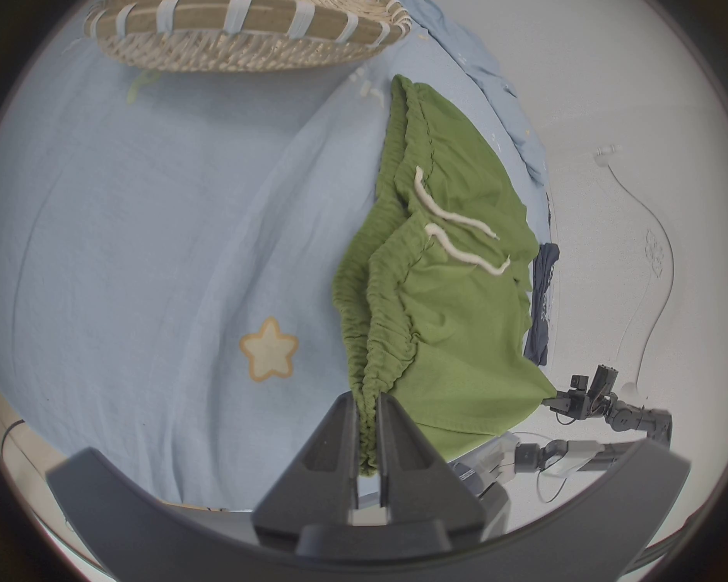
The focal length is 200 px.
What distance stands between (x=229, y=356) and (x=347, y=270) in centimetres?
8.8

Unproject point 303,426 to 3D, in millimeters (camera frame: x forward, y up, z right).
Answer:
(123, -96, -43)

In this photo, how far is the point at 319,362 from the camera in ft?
0.428

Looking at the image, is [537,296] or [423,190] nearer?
[423,190]

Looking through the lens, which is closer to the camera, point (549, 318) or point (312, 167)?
point (312, 167)

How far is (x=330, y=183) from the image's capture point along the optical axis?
0.132 meters

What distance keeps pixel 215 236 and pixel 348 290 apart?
0.083 meters

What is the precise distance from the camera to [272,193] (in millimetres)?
110

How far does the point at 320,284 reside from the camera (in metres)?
0.130

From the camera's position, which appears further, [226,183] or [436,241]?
[436,241]

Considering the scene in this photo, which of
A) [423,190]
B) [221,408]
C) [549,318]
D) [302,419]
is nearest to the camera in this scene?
[221,408]

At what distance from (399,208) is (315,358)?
0.126 metres

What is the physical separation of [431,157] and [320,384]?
0.709 ft

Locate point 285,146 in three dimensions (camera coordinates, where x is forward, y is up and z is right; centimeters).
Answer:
(11.1, 9.7, -5.3)

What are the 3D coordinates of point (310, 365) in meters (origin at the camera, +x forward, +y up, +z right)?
(0.127, -0.050, -0.036)

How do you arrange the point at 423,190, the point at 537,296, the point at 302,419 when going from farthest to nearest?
1. the point at 537,296
2. the point at 423,190
3. the point at 302,419

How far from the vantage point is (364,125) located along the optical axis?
0.147m

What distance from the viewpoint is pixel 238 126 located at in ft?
0.305

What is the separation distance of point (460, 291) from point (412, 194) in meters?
0.104

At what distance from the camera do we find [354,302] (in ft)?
0.387

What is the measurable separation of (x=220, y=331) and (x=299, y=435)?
0.090m

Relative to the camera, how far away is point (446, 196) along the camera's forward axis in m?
0.173

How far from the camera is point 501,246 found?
25.3cm
